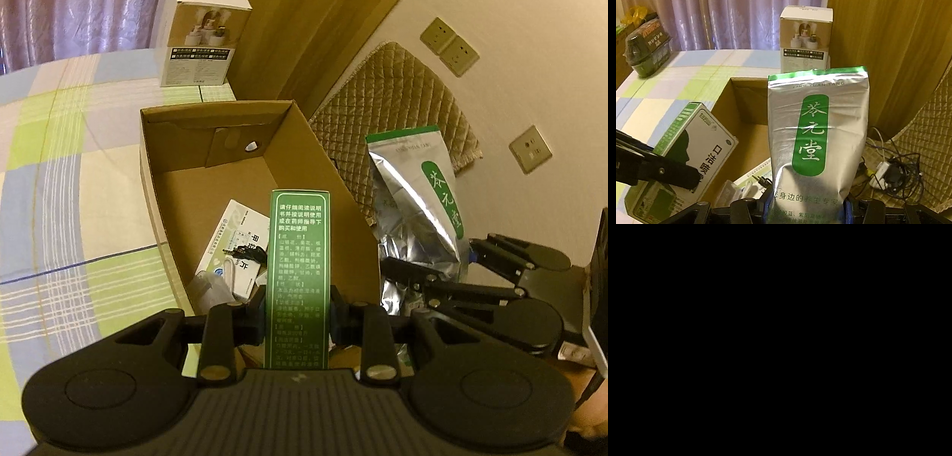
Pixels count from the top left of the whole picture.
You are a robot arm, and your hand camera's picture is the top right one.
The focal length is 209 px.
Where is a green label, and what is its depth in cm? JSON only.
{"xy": [817, 137], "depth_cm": 11.4}
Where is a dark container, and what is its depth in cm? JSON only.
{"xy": [648, 45], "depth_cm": 49.1}
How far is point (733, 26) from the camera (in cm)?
131.6
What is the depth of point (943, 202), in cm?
49.9
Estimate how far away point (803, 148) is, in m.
0.112
